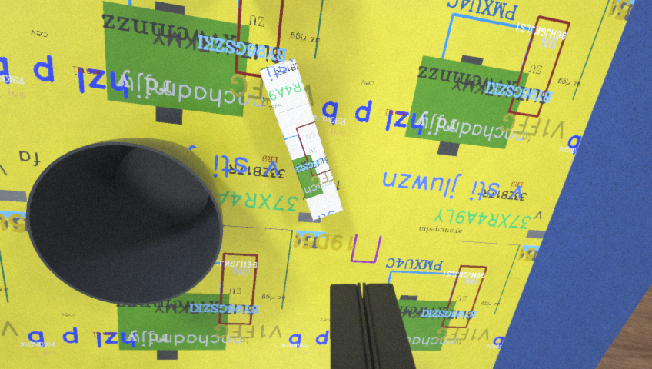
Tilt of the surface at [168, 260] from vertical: 13 deg
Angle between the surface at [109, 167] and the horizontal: 73 deg
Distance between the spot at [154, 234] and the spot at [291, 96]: 12 cm
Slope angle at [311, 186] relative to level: 0 deg
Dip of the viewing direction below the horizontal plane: 68 deg
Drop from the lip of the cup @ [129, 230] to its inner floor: 6 cm
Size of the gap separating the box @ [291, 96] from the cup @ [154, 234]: 4 cm
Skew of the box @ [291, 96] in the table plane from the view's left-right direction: 73 deg
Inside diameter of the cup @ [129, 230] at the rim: 8 cm
